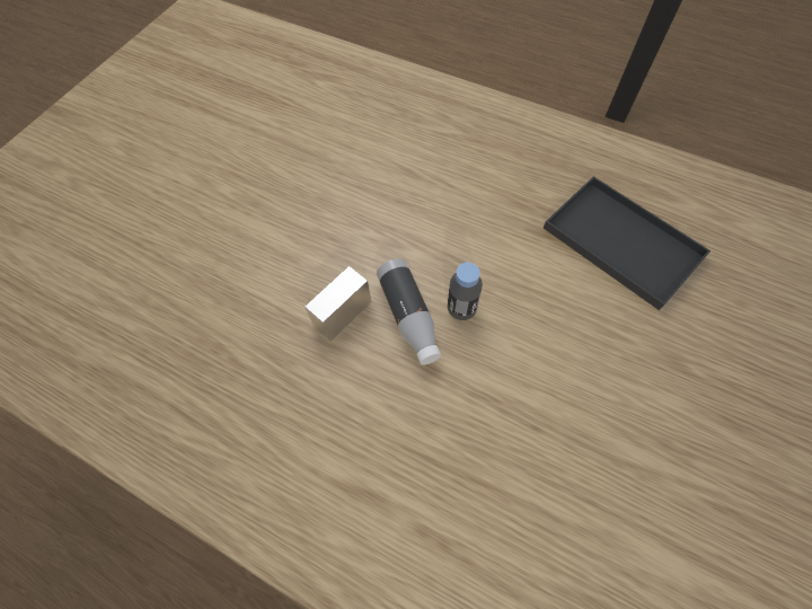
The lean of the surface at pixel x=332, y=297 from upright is 90 deg.
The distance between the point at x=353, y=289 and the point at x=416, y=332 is 10.3cm.
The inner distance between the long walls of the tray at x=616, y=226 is 12.0cm.
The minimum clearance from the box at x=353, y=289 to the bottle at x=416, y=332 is 2.0cm.
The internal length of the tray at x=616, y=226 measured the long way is 20.3cm.
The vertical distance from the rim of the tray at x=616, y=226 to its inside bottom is 1.5cm.
